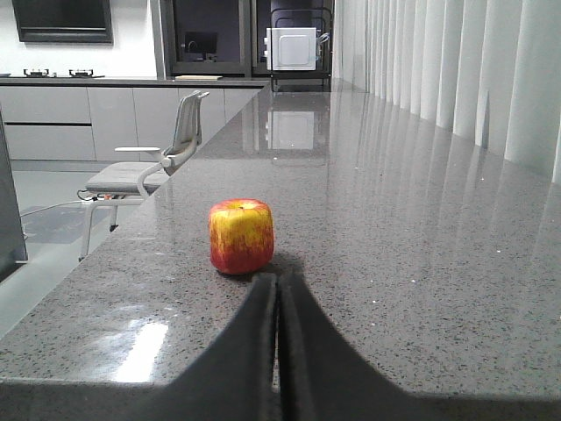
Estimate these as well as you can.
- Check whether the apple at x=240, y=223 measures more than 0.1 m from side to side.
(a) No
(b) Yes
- (a) No
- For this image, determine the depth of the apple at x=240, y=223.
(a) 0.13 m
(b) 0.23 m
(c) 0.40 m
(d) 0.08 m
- (c) 0.40 m
